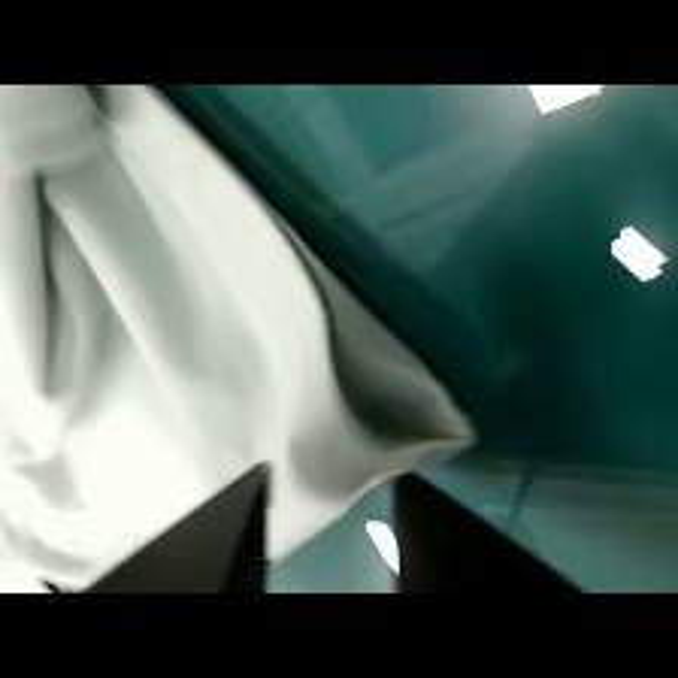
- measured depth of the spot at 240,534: 125 mm
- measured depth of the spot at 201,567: 110 mm
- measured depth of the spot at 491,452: 146 mm
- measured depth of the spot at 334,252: 137 mm
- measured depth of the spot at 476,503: 158 mm
